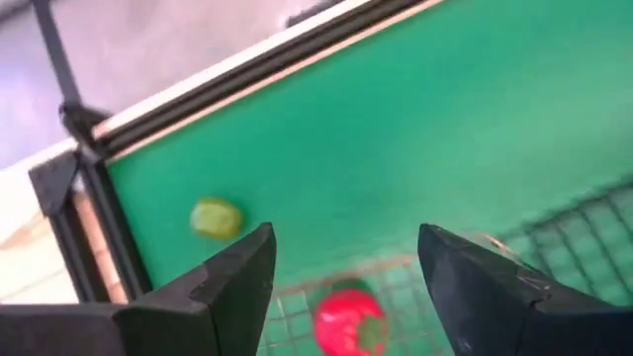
<question>From the camera's viewpoint, would 'go right of the red tomato @ <350, 325>' be a good hint for finding the small round yellow-green fruit @ <216, 216>?</question>
<answer>no</answer>
<question>In a mirror-image copy of this photo, is the red tomato @ <350, 325> to the right or left of the small round yellow-green fruit @ <216, 216>?</question>
<answer>left</answer>
<question>If this image loads line by line from the top down, which of the small round yellow-green fruit @ <216, 216> or the red tomato @ <350, 325> appears on screen first?</question>
<answer>the small round yellow-green fruit</answer>
